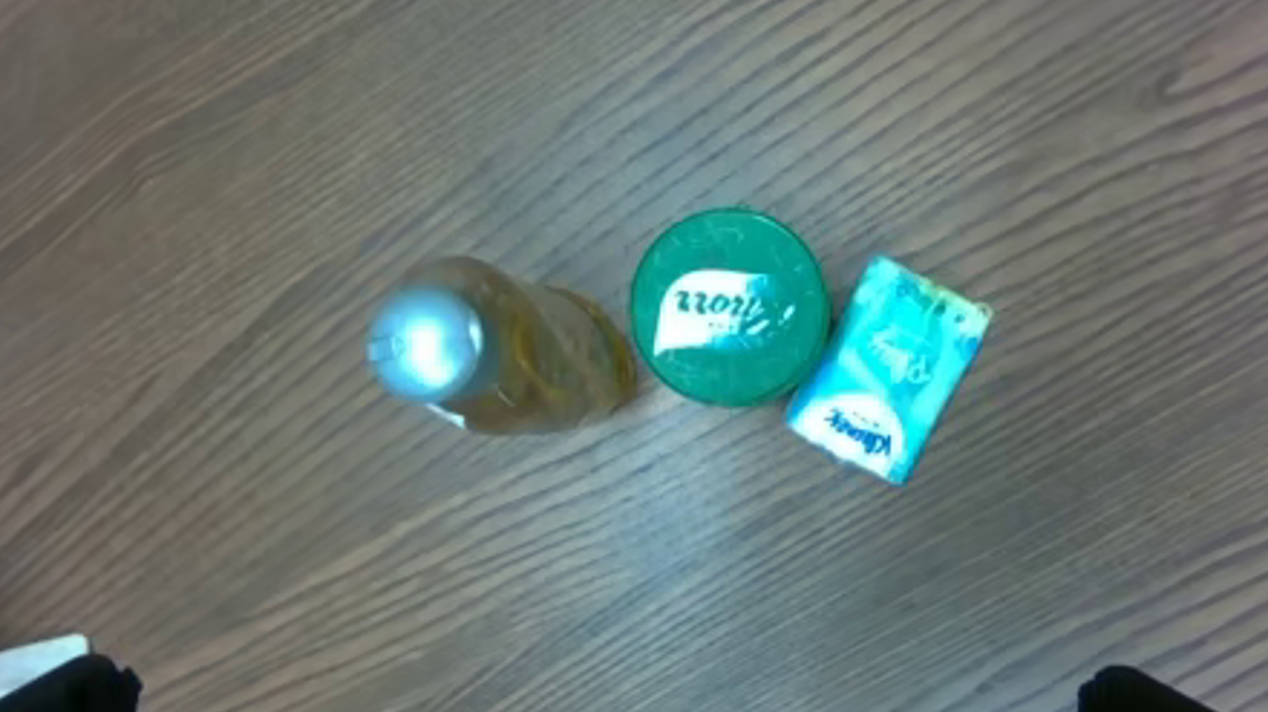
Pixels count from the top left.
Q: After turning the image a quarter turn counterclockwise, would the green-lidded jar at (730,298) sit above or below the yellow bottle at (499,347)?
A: above
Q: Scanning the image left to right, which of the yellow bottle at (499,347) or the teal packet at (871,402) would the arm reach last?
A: the teal packet
